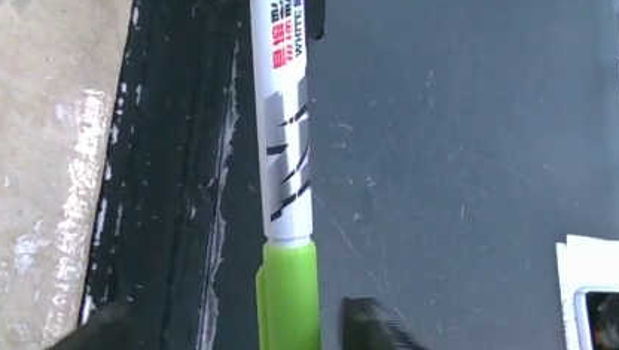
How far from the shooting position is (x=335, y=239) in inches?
14.99

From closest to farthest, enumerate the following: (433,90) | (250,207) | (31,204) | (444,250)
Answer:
(31,204)
(250,207)
(444,250)
(433,90)

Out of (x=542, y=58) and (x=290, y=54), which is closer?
(x=290, y=54)

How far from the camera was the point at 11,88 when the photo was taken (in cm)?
29.0

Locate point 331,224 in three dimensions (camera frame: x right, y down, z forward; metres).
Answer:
(0.012, 0.030, 0.381)

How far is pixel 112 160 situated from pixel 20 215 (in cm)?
5.2

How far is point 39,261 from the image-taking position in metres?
0.28

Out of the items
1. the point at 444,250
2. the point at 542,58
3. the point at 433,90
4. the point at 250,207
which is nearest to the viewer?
the point at 250,207

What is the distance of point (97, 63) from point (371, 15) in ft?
0.67

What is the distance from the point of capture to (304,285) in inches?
4.99

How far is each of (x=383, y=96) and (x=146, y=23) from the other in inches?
6.68

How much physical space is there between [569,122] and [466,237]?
0.20m

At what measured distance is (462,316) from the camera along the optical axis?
0.44 metres

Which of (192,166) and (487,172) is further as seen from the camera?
(487,172)

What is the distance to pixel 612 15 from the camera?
27.62 inches

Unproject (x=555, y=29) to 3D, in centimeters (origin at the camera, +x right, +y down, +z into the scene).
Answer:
(23.0, -13.6, 61.5)

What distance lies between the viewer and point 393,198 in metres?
0.42

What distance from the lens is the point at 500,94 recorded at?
1.735 ft

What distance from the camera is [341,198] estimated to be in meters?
0.39

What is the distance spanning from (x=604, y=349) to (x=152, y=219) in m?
0.40

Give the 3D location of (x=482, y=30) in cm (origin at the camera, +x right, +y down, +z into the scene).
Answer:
(14.1, -11.8, 53.5)

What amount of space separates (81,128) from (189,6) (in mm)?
99
